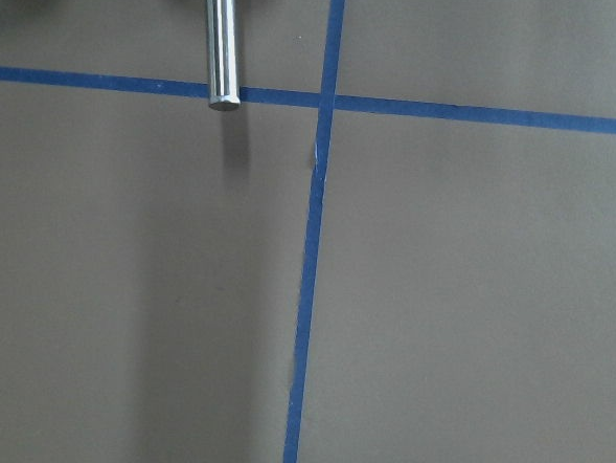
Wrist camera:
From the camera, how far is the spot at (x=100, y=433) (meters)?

Somewhere near 0.360 m.

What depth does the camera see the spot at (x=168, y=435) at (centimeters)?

About 35.8 cm.

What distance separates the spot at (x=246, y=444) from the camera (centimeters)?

The spot at (x=246, y=444) sits about 35.6 cm away.

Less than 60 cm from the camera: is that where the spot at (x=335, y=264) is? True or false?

true

